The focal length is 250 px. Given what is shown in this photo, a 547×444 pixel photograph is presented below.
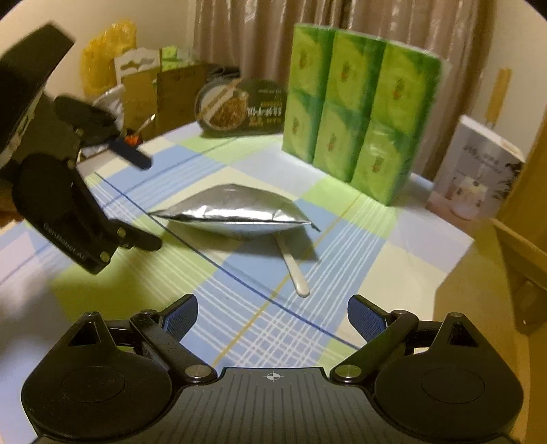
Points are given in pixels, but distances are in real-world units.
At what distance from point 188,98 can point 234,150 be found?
89.1cm

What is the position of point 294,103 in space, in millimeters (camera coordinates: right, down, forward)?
(41, -241, 422)

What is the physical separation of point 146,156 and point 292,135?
31.1 centimetres

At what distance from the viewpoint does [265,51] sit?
4.095 ft

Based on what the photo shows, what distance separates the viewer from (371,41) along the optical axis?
0.267 meters

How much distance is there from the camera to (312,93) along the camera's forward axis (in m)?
0.384

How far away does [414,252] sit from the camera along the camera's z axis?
1.077 feet

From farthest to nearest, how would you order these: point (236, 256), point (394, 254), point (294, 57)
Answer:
point (294, 57), point (394, 254), point (236, 256)

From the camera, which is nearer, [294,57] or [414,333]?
[414,333]

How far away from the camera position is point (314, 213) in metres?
0.364

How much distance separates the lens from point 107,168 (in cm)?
40.5

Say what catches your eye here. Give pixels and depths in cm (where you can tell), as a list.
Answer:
- white carton (475, 181): 32.2 cm
- round food tray (239, 109): 49.3 cm
- silver foil pouch (236, 213): 26.9 cm
- pale wooden stick (294, 270): 28.3 cm
- open cardboard box (520, 260)

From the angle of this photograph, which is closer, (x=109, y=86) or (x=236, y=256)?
(x=236, y=256)

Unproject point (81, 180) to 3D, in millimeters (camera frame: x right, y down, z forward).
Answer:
(-129, -38, 136)

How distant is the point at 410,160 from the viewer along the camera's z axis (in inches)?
13.44

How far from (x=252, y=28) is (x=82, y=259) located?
5.362 ft

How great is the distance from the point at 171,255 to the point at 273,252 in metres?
0.121

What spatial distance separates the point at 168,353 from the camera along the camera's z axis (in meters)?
0.063
